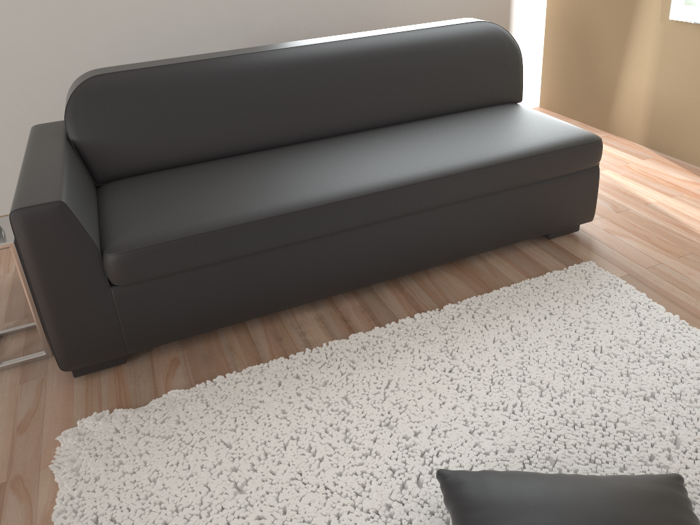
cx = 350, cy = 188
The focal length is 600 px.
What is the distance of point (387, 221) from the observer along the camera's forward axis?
2242 mm

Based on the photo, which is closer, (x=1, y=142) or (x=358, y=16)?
(x=1, y=142)

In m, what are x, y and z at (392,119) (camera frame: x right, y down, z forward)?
(0.19, -0.31, 2.71)

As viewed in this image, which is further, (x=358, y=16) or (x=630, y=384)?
(x=358, y=16)

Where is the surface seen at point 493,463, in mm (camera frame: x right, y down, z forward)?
(376, 720, 1571)

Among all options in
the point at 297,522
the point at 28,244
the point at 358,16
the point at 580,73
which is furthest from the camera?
the point at 580,73

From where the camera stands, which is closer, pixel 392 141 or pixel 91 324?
pixel 91 324

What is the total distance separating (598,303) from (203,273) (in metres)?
1.40

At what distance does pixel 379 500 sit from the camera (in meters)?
1.49

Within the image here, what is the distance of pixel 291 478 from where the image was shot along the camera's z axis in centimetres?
157

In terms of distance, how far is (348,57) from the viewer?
2.69 meters

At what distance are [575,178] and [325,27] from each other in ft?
5.76

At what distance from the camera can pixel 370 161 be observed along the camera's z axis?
92.4 inches

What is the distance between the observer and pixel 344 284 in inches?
89.2

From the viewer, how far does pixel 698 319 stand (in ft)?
6.89

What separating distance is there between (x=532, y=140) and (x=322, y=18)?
1.62 metres

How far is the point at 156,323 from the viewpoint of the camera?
202cm

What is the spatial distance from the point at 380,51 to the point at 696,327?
166cm

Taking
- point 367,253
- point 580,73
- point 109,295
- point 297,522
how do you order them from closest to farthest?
point 297,522, point 109,295, point 367,253, point 580,73

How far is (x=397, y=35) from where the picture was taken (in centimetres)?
281

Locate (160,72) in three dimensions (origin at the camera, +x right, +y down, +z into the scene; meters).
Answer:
(-0.77, -0.47, 2.45)

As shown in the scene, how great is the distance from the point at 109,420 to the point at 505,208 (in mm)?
1611

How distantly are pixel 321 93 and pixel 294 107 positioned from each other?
138 millimetres
